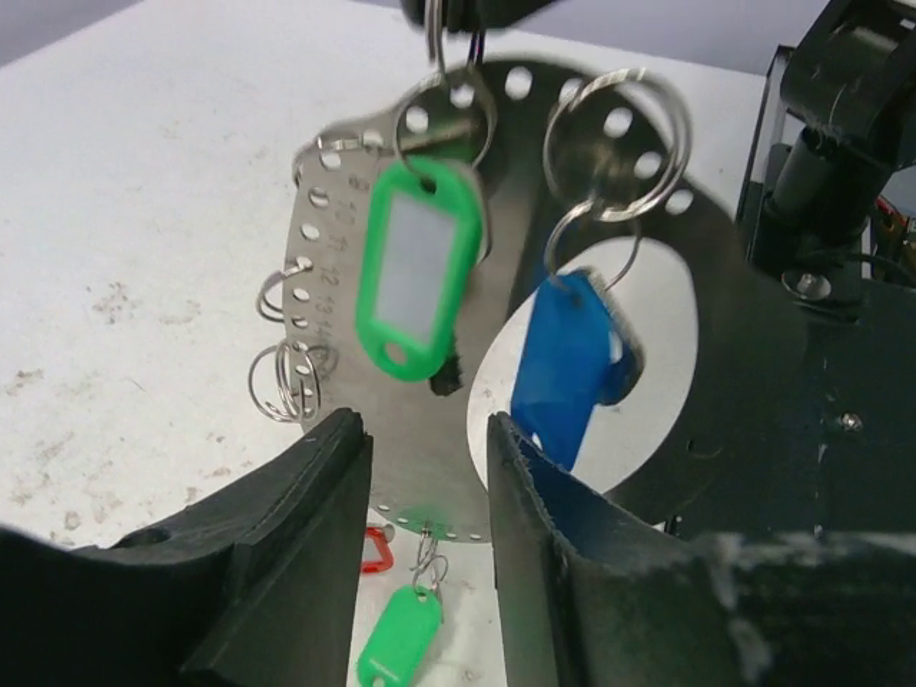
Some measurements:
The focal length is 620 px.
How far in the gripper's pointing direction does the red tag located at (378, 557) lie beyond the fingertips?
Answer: Roughly 1.0 inches.
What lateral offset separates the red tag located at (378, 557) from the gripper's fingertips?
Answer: 1.0 inches left, more or less.
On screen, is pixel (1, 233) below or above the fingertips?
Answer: In the photo, pixel (1, 233) is above the fingertips.
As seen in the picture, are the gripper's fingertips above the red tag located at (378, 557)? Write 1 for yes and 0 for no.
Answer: 1.
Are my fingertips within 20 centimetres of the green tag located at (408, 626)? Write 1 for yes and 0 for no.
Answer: 1
